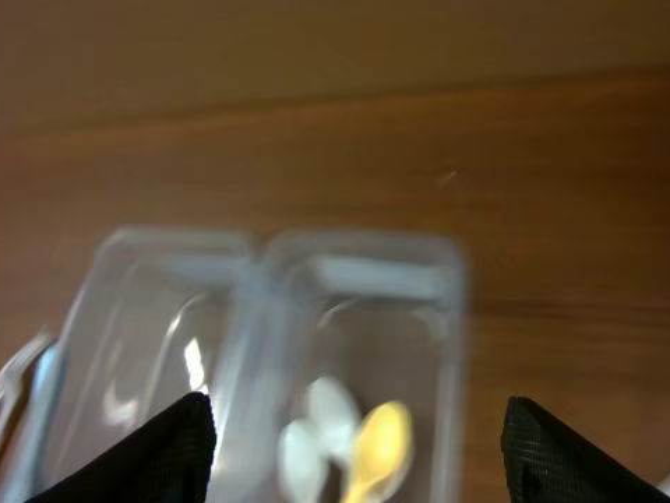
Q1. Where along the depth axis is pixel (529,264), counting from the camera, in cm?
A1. Approx. 35.3 cm

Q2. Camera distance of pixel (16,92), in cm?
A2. Approx. 53.6 cm

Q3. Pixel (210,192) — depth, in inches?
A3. Approx. 18.5 in

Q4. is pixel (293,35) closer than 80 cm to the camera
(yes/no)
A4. Yes

